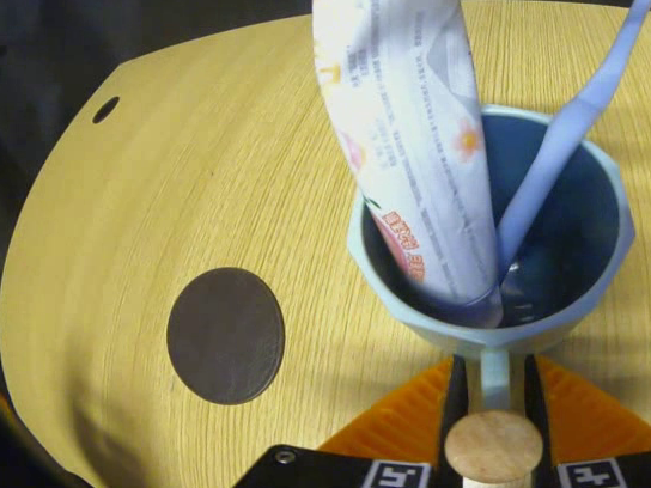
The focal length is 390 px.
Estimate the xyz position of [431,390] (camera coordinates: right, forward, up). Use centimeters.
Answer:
(3.1, 12.1, -5.8)

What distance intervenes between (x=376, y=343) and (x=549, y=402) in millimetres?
111

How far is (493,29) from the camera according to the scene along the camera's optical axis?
11.12 inches

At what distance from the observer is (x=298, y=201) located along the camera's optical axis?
266mm

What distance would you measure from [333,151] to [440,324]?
207 mm

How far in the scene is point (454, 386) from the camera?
0.119 meters

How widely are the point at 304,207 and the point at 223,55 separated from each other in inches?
12.88

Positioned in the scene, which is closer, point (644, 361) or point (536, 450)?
point (536, 450)

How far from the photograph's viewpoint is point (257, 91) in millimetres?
361

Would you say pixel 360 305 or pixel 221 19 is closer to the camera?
pixel 360 305

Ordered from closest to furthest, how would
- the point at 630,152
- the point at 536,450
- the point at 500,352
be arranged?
the point at 536,450 < the point at 500,352 < the point at 630,152

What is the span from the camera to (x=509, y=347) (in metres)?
0.096

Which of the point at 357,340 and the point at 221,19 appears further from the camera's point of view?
the point at 221,19

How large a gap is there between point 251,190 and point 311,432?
191 millimetres

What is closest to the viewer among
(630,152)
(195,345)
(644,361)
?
(644,361)

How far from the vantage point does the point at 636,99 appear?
193mm

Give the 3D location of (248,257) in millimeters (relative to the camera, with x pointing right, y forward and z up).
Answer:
(-54, 261, -11)

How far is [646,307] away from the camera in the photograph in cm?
14.3

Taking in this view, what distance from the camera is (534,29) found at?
263 mm

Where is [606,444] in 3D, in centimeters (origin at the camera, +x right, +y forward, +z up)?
(6.2, 6.7, -6.3)

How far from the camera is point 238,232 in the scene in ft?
0.903

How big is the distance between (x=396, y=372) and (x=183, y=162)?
0.284 meters

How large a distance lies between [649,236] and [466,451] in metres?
0.177
